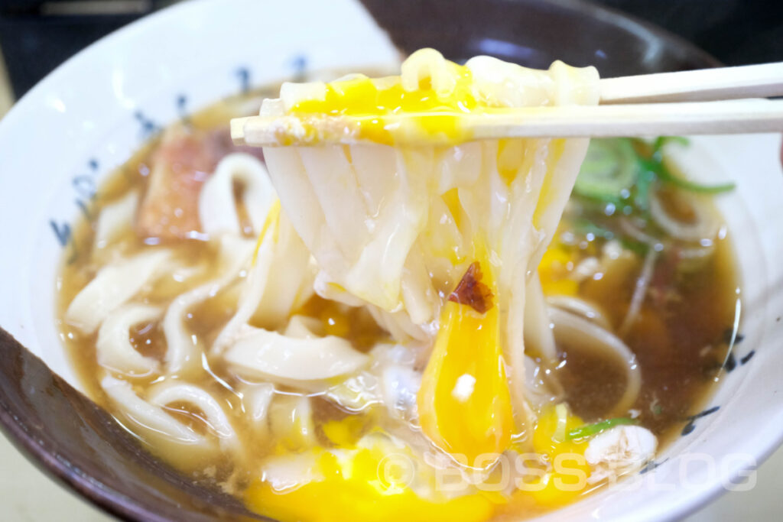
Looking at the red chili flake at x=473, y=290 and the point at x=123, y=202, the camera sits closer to the red chili flake at x=473, y=290.
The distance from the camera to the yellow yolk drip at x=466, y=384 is 195 millimetres.
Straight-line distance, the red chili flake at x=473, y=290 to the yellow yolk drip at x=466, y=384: 22 millimetres.
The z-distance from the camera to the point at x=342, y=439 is 204 millimetres.
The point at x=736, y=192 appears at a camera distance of 252 millimetres.
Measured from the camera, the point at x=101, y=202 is 246 millimetres away.
